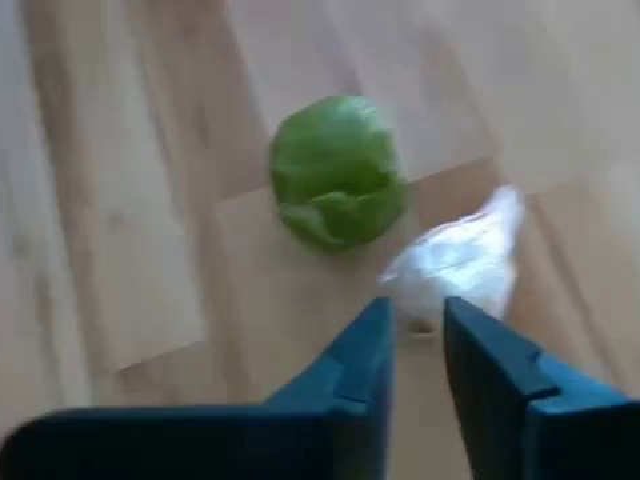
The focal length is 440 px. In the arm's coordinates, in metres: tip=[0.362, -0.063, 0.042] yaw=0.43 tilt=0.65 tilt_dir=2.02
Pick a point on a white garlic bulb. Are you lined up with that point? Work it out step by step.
White garlic bulb: pixel (454, 264)
Spot straight below the gripper: (417, 328)
Gap right in the image ≈ 0.010 m
Gap up in the image ≈ 0.017 m
Image right, in the arm's axes = (cos(yaw), sin(yaw)) = (cos(0.43), sin(0.43)) = (0.909, 0.417)
Image up, in the arm's axes = (-sin(yaw), cos(yaw)) = (-0.417, 0.909)
Move = gap right × image right + gap up × image up = 0.010 × (0.909, 0.417) + 0.017 × (-0.417, 0.909) = (0.002, 0.020) m
Target = tip + move = (0.362, -0.063) + (0.002, 0.020) = (0.364, -0.043) m
Length of the move = √(0.002² + 0.020²) = 0.02010 m
Lined up (within 0.02 m)? 0.02010 ≥ 0.02, so no
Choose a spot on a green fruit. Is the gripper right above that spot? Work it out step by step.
Green fruit: pixel (338, 171)
Spot straight below the gripper: (417, 328)
Gap right in the image ≈ -0.024 m
Gap up in the image ≈ 0.043 m
Image right, in the arm's axes = (cos(yaw), sin(yaw)) = (cos(0.43), sin(0.43)) = (0.909, 0.417)
Image up, in the arm's axes = (-sin(yaw), cos(yaw)) = (-0.417, 0.909)
Move = gap right × image right + gap up × image up = -0.024 × (0.909, 0.417) + 0.043 × (-0.417, 0.909) = (-0.040, 0.029) m
Target = tip + move = (0.362, -0.063) + (-0.040, 0.029) = (0.322, -0.034) m
Length of the move = √((-0.040)² + 0.029²) = 0.049 m
Lined up (within 0.02 m)? 0.049 ≥ 0.02, so no
